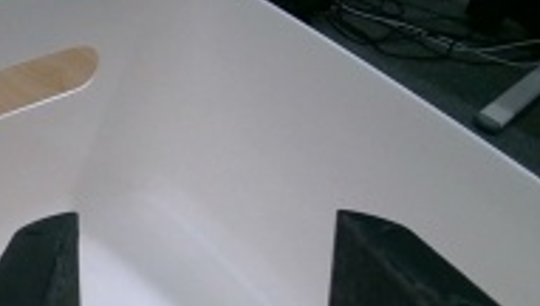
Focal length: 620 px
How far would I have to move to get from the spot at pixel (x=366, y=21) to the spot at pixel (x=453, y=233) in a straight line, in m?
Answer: Between the spot at pixel (x=366, y=21) and the spot at pixel (x=453, y=233), the distance is 1.984 meters.
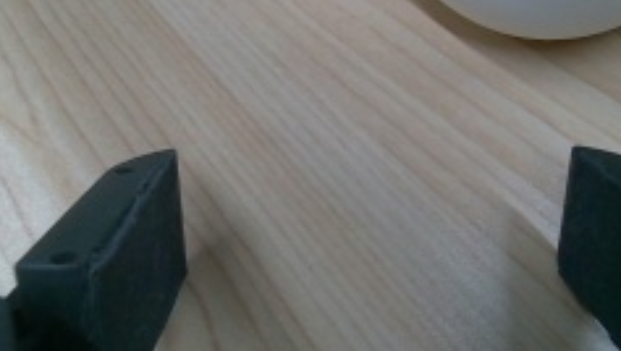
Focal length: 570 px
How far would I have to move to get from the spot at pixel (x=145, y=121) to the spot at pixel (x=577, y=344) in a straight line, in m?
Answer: Between the spot at pixel (x=145, y=121) and the spot at pixel (x=577, y=344), the distance is 0.094 meters.
